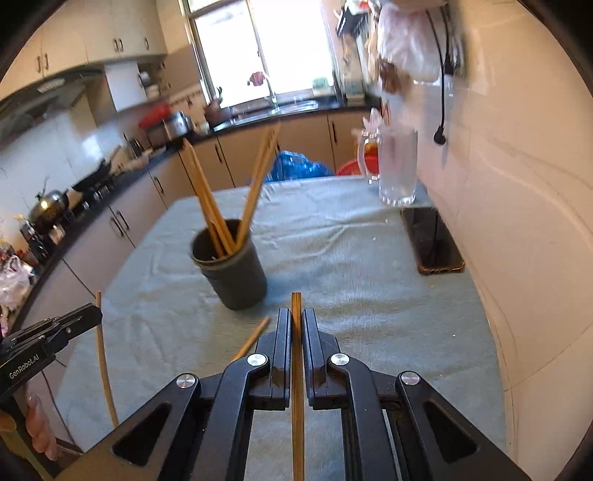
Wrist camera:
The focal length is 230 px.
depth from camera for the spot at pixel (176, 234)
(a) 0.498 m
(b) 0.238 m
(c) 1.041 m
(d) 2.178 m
(a) 0.498 m
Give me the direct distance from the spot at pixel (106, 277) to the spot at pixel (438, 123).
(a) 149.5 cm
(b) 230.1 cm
(a) 149.5 cm
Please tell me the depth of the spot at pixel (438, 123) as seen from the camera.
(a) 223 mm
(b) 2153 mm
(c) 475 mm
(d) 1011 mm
(c) 475 mm
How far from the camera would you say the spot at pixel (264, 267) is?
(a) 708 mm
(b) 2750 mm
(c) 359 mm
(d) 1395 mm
(c) 359 mm
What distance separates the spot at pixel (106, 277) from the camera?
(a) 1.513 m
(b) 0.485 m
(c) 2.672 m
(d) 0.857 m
(d) 0.857 m
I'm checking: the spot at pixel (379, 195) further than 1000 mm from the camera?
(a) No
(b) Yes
(a) No
